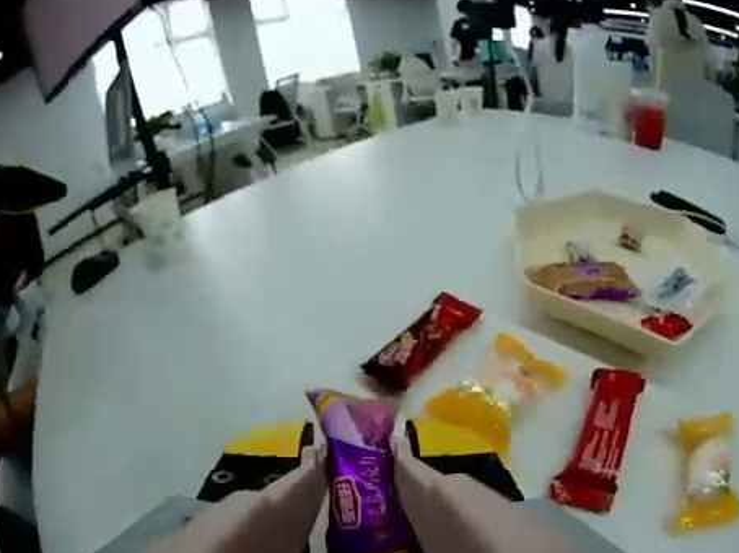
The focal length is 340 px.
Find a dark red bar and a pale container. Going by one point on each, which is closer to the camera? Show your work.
Dark red bar: pixel (420, 339), depth ~ 21.5 cm
Pale container: pixel (550, 220), depth ~ 30.0 cm
Depths: 21.5 < 30.0
Closer to the camera: dark red bar
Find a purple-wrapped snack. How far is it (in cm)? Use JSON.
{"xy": [358, 485], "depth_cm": 9.4}
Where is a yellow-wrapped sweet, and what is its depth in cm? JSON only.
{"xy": [494, 387], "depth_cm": 16.5}
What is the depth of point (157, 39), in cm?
321.9
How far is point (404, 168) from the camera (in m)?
0.553
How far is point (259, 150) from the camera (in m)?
2.093
